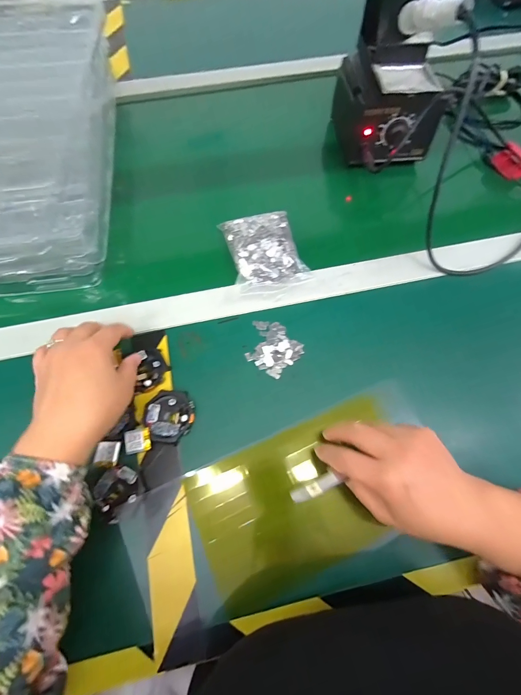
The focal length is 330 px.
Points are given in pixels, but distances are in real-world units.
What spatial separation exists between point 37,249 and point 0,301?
0.13m

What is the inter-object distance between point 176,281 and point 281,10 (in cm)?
79.6

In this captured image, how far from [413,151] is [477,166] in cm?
12.8

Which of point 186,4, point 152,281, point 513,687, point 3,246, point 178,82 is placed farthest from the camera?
point 186,4

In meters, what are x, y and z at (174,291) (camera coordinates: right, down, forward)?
(-0.133, -0.086, 0.502)

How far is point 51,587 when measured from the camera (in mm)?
219

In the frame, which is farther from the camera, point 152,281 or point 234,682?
point 152,281

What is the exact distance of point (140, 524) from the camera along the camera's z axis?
0.30 meters

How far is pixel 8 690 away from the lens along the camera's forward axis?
0.620 ft

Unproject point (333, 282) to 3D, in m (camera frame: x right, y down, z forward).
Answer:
(0.088, -0.078, 0.394)

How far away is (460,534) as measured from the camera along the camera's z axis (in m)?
0.25

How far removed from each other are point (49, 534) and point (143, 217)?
0.51m

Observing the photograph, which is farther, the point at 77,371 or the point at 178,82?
the point at 178,82

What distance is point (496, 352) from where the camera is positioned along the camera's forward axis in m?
0.61

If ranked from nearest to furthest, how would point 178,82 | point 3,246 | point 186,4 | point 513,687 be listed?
point 513,687 < point 3,246 < point 178,82 < point 186,4

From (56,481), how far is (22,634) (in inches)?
3.43

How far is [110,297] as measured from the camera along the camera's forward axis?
466mm

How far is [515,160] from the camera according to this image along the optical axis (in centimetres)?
49.1

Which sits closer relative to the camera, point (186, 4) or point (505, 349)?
point (505, 349)

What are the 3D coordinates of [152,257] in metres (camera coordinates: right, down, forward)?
(-0.163, -0.136, 0.493)

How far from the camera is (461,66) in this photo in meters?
0.56

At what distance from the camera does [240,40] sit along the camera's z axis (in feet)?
2.72
